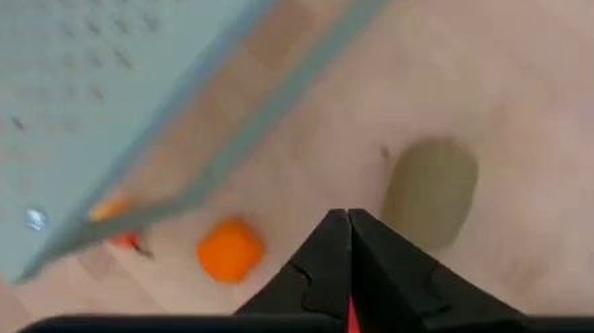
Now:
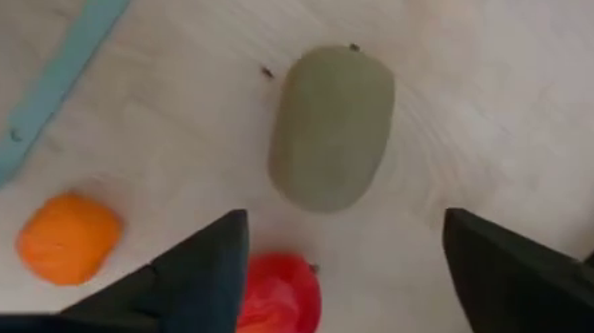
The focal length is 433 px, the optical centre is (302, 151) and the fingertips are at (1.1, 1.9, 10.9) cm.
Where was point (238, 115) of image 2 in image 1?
[361, 179]
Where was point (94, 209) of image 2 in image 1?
[249, 234]
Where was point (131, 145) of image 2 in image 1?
[282, 191]
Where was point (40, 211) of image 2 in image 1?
[215, 229]
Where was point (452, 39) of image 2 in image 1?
[527, 140]
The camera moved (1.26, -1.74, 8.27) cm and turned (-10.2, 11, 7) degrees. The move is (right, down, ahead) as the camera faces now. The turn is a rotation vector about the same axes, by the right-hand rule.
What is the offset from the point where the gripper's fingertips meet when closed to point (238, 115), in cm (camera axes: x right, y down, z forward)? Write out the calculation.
Match in image 1: (361, 179)
Lens distortion: small
Corrected for the turn = (361, 179) rotated by (10.2, -11, -7) degrees = (276, 99)
Shift in x = 276 − 238 = 38 px
Pixels from centre = 276 − 302 = -26 px
Depth = (focal length × move right − pixels from centre × move ahead) ÷ shift = (433 × 1.26 − (-26) × 8.27) ÷ 38 = (545.58 − (-215.02)) ÷ 38 = 760.6 ÷ 38 = 20.0 cm
Right of the camera = (x − centre x) × depth ÷ focal length = (238 − 302) × 20.0 ÷ 433 = -3.0 cm
Down from the camera = (y − centre y) × depth ÷ focal length = (115 − 151) × 20.0 ÷ 433 = -1.7 cm
Offset = (right, down, depth) − fingertips = (-3.0, -1.7, 20.0) − (1.1, 1.9, 10.9) = (-4.1, -3.6, 9.1) cm
Would closing now pinch that exact spot? no
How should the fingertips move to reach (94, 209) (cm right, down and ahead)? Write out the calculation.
Match in image 1: (249, 234)
Lens distortion: small
Corrected for the turn = (249, 234) rotated by (10.2, -11, -7) degrees = (170, 169)
Shift in x = 170 − 94 = 76 px
Pixels from centre = 170 − 302 = -132 px
Depth = (focal length × move right − pixels from centre × move ahead) ÷ shift = (433 × 1.26 − (-132) × 8.27) ÷ 76 = (545.58 − (-1091.64)) ÷ 76 = 1637.22 ÷ 76 = 21.5 cm
Right of the camera = (x − centre x) × depth ÷ focal length = (94 − 302) × 21.5 ÷ 433 = -10.3 cm
Down from the camera = (y − centre y) × depth ÷ focal length = (209 − 151) × 21.5 ÷ 433 = 2.9 cm
Offset = (right, down, depth) − fingertips = (-10.3, 2.9, 21.5) − (1.1, 1.9, 10.9) = (-11.4, 1.0, 10.6) cm
Would closing now pinch that exact spot? no
